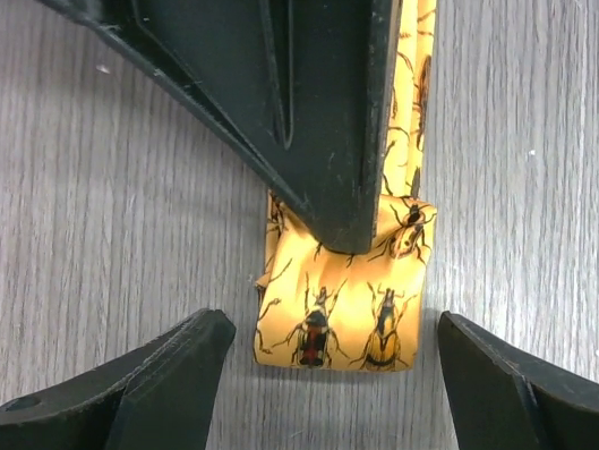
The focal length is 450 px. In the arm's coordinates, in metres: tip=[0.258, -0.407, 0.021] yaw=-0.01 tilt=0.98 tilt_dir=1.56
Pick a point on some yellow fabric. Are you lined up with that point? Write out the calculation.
Yellow fabric: pixel (336, 311)
Where the gripper would land, going straight down: (331, 323)
Error right in the picture ≈ 0.001 m
Error up in the picture ≈ 0.004 m
Picture right, in the arm's axes = (cos(yaw), sin(yaw)) = (cos(-0.01), sin(-0.01)) = (1.000, -0.010)
Picture up, in the arm's axes = (-sin(yaw), cos(yaw)) = (0.010, 1.000)
Move = error right × picture right + error up × picture up = 0.001 × (1.000, -0.010) + 0.004 × (0.010, 1.000) = (0.001, 0.004) m
Target = tip + move = (0.258, -0.407) + (0.001, 0.004) = (0.259, -0.403) m
Length of the move = √(0.001² + 0.004²) = 0.004 m
Lined up (within 0.02 m)? 0.004 < 0.02, so yes
